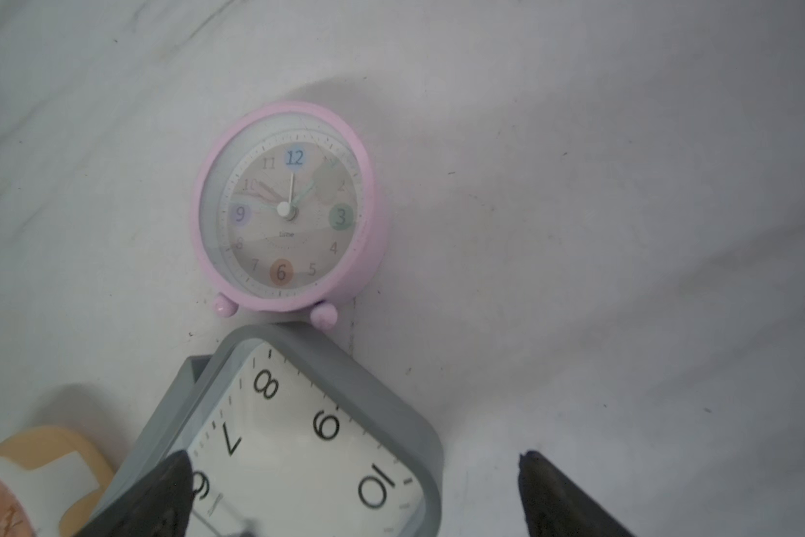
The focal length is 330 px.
### Figure out the three-component gripper-frame offset to the pink round alarm clock at (288, 213).
a) 1.2 inches right, 1.9 inches down, 3.0 inches forward
b) 1.2 inches left, 1.9 inches up, 3.0 inches forward
c) 1.2 inches left, 1.9 inches down, 3.0 inches forward
d) 1.2 inches right, 1.9 inches up, 3.0 inches forward
b)

### In image terms, is the grey-green alarm clock at (318, 458) left of the end effector?
a) Yes
b) No
a)

### How far ahead along the tool axis is the grey-green alarm clock at (318, 458) from the TCP?
a) 0.5 inches
b) 3.1 inches
c) 1.0 inches
d) 1.7 inches
a)

